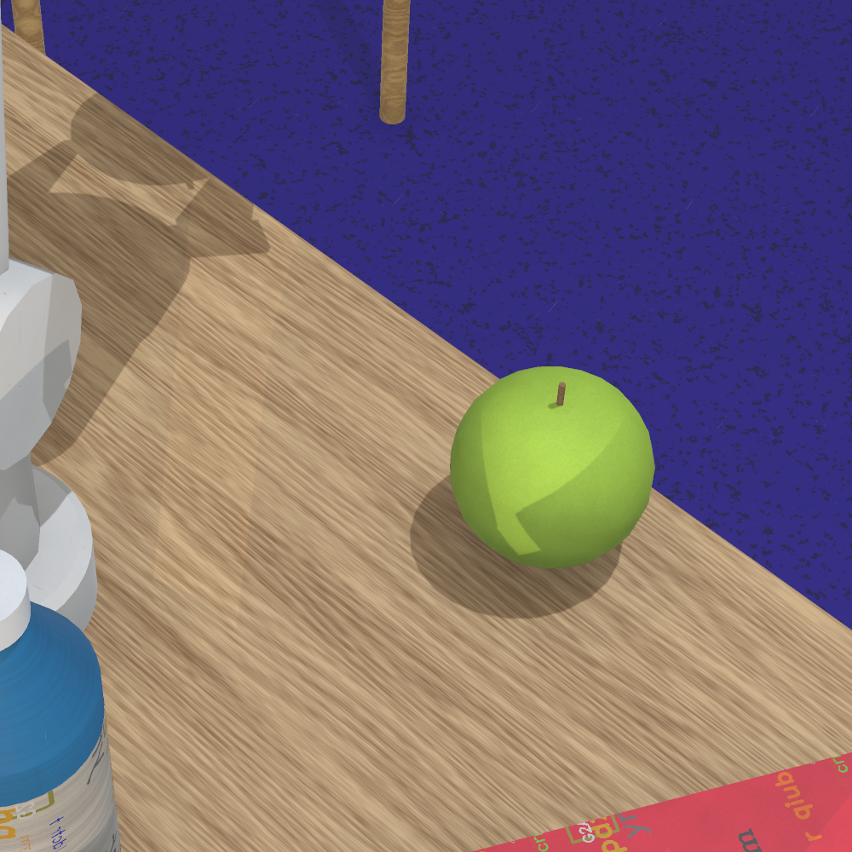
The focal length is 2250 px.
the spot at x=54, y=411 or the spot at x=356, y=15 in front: the spot at x=54, y=411
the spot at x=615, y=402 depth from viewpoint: 82.5 cm
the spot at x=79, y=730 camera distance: 66.5 cm
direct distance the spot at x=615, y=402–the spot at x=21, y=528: 21.9 cm
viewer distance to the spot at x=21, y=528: 78.4 cm
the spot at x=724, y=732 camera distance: 80.8 cm
